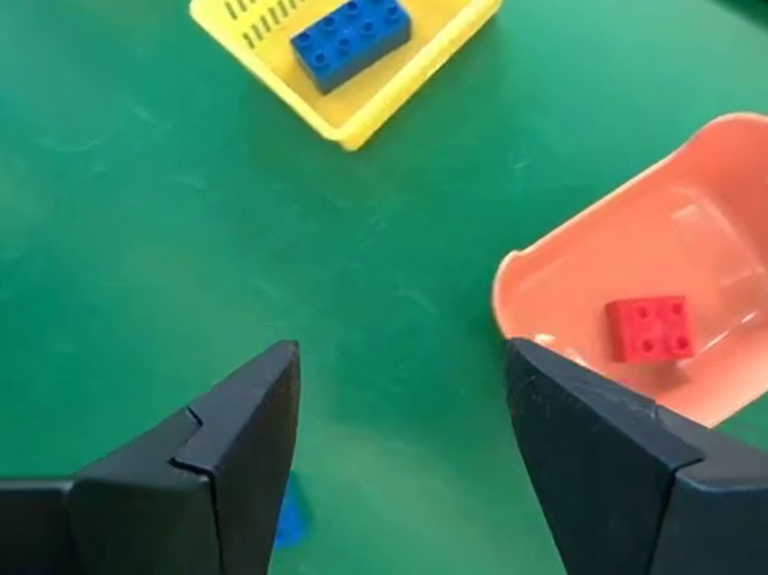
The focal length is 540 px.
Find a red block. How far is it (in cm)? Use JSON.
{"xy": [649, 320], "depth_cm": 26.3}
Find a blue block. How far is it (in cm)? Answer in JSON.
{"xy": [365, 28], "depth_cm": 29.8}
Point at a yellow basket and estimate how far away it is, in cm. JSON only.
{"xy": [254, 17], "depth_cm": 30.2}
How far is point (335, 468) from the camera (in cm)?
28.5
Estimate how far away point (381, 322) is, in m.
0.296
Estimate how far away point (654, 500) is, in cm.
6.2
